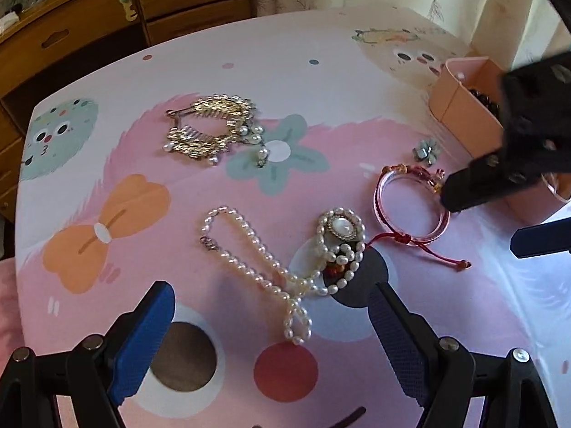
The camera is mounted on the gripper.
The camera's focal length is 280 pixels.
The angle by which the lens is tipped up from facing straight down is 28°.
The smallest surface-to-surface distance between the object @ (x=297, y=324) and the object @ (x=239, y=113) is 5.2 cm.
